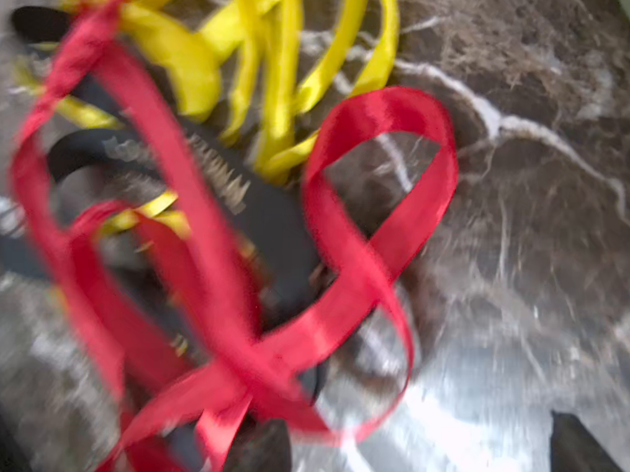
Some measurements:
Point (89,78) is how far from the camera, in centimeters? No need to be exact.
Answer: Approx. 26 centimeters.
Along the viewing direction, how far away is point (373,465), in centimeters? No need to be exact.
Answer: Approx. 20 centimeters.
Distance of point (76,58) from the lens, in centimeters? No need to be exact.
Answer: Approx. 26 centimeters.
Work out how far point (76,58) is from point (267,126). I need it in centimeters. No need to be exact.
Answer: Approx. 12 centimeters.
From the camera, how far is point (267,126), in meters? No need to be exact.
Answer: Approx. 0.21 meters.
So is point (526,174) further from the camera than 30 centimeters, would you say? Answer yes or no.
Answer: No.
